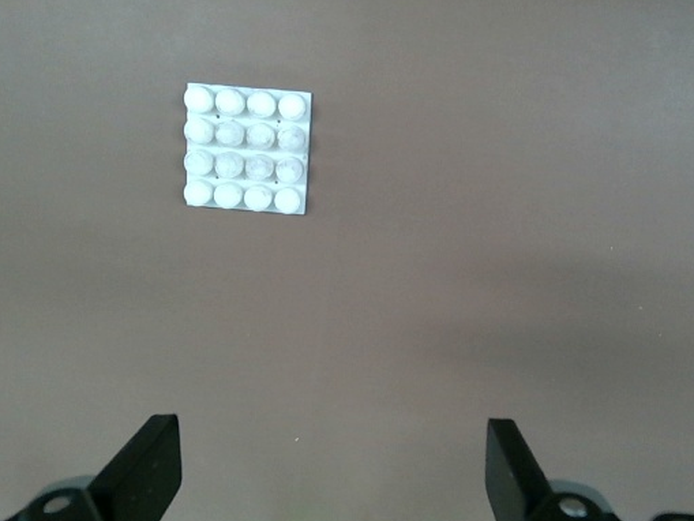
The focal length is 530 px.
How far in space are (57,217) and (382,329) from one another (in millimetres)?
380

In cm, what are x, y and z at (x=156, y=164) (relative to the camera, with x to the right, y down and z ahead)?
(-20.4, -10.3, 57.0)

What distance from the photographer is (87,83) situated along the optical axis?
1.807 feet

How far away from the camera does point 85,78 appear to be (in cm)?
54.9

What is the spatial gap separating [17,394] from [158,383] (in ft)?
0.573

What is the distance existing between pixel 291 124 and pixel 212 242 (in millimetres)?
157

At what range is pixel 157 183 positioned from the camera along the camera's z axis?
57.6cm

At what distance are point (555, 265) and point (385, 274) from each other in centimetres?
18.9

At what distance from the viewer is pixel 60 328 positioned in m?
0.628

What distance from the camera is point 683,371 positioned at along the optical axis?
23.55 inches

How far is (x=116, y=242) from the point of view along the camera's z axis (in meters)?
0.596

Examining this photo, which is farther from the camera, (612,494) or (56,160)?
(612,494)

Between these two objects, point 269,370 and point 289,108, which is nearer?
point 289,108

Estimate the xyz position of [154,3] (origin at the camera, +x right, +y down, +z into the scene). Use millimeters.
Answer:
(-193, -258, 525)

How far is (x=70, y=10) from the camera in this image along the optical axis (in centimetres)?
53.1

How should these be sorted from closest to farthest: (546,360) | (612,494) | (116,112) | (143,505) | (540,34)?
1. (143,505)
2. (540,34)
3. (116,112)
4. (546,360)
5. (612,494)

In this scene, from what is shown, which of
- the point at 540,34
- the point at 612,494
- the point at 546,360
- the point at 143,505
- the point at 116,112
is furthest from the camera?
the point at 612,494

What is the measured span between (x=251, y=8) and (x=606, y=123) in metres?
0.381

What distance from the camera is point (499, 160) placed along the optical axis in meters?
0.546

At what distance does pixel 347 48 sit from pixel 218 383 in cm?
40.6

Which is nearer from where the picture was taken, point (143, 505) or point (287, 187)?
point (143, 505)

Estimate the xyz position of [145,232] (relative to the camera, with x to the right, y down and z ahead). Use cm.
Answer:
(-22.2, -3.1, 59.1)

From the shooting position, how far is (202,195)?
57.0 centimetres
